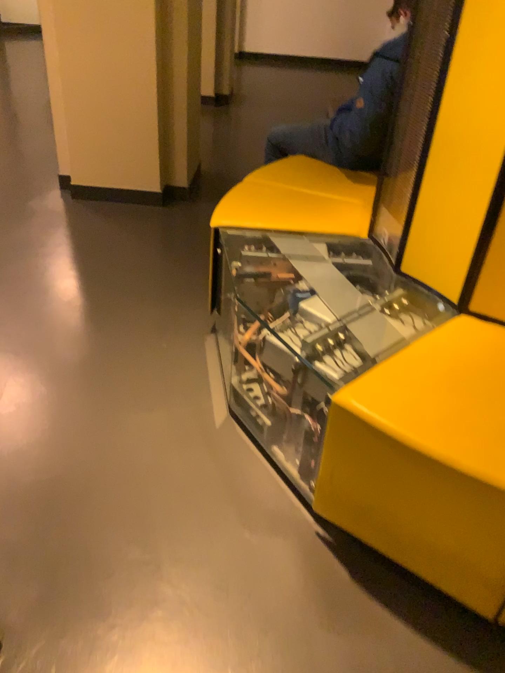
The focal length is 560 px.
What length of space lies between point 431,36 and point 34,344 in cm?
177

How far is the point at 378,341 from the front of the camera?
160cm

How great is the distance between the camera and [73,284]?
104 inches

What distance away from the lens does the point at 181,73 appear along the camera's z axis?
310 centimetres

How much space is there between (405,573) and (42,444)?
1149 millimetres

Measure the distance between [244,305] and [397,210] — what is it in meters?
0.62

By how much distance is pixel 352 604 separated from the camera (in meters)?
1.43

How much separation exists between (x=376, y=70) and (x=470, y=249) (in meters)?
1.13

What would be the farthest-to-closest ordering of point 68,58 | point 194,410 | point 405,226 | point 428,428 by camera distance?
point 68,58, point 194,410, point 405,226, point 428,428

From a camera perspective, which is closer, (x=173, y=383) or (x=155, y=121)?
(x=173, y=383)

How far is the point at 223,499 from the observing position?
1.67 m

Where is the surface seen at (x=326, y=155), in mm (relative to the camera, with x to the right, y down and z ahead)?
(357, -832, 2686)

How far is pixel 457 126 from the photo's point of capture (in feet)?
5.02

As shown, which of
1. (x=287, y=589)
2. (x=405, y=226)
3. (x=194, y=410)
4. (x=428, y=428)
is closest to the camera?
(x=428, y=428)

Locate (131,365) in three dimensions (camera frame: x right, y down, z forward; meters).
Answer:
(-0.46, 0.14, 2.16)

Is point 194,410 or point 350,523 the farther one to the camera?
point 194,410

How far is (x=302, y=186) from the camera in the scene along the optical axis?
2.49m

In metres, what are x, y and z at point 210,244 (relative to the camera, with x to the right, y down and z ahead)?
(-0.16, -0.34, 2.24)

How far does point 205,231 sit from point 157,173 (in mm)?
479

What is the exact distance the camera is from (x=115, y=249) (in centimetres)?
295

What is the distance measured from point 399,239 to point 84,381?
48.5 inches

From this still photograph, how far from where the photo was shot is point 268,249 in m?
2.03

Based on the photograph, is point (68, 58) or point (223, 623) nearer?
point (223, 623)
